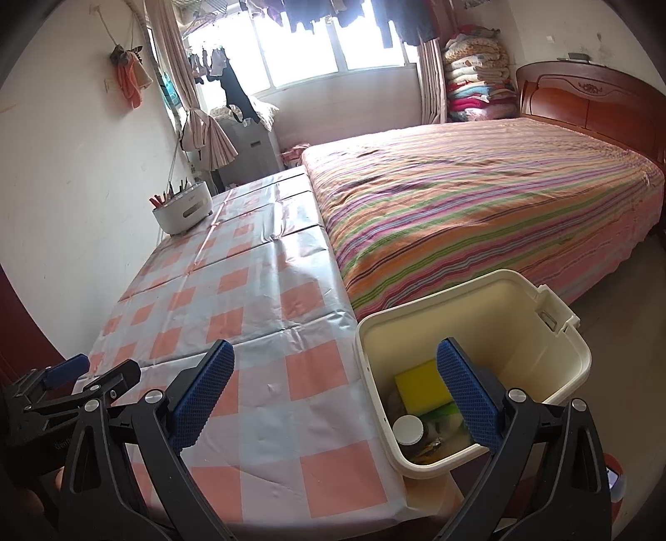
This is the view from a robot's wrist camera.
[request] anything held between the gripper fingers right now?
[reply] no, nothing held
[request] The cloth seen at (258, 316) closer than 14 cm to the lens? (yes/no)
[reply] no
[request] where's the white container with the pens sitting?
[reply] on the table, by the wall
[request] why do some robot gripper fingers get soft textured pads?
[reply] They add friction and conform a little, so objects slip less.
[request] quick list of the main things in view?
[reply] bed, table, bin, window, hanging clothes, folded bedding
